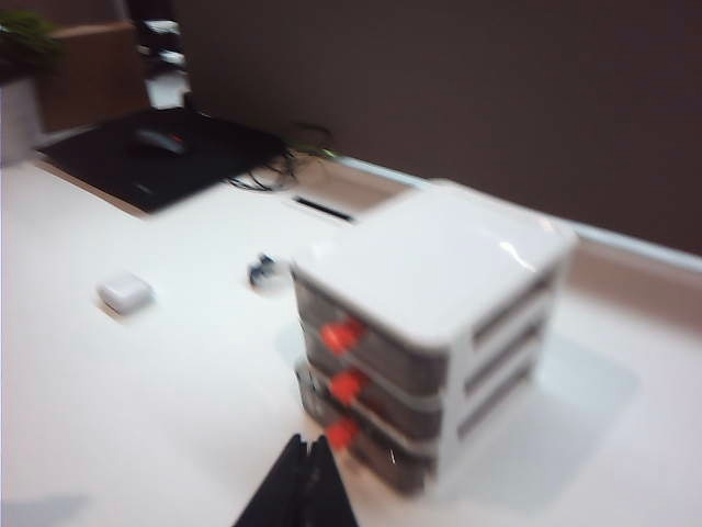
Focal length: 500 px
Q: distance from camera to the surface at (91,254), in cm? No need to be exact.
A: About 67 cm.
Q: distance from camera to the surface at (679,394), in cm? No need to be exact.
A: About 45 cm.
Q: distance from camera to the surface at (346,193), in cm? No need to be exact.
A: About 79 cm.
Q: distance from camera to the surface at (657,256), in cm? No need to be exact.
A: About 62 cm.
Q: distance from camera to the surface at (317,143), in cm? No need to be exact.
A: About 83 cm.
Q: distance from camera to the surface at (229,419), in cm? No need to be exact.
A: About 44 cm.
